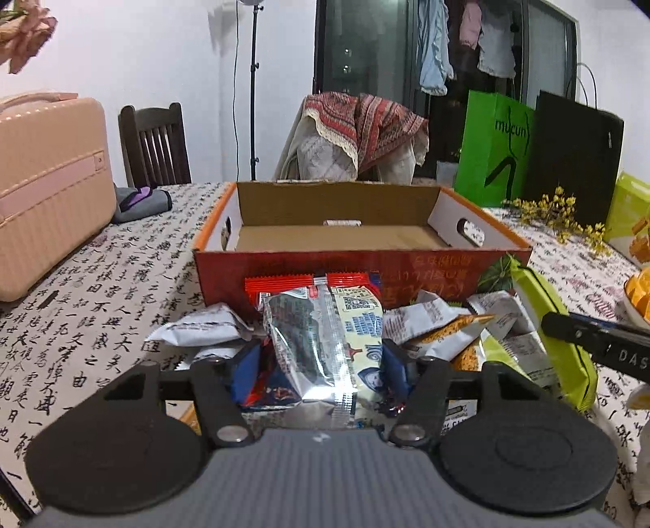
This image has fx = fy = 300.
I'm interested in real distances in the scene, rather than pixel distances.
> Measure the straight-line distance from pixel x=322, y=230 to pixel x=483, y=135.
44.5 cm
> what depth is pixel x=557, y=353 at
16.4 cm
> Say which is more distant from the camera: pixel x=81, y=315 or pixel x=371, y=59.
Pixel x=371, y=59
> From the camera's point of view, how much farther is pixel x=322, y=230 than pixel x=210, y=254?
22.4 cm
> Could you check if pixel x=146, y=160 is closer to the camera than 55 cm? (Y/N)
N
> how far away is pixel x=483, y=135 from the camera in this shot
55.9 cm
